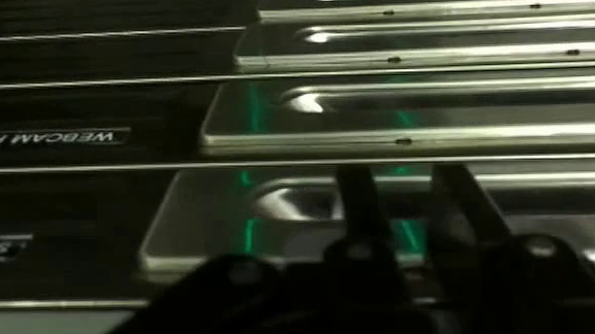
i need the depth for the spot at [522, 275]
116 mm
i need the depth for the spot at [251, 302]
110 mm
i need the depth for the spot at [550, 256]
123 mm
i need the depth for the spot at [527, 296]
110 mm
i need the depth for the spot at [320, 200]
186 mm
